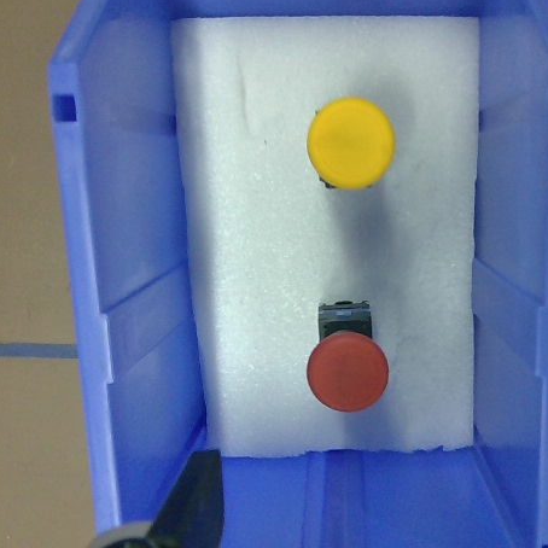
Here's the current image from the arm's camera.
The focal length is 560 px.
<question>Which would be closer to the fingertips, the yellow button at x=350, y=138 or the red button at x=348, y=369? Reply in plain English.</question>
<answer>Of the yellow button at x=350, y=138 and the red button at x=348, y=369, the one the claw is nearest to is the red button.</answer>
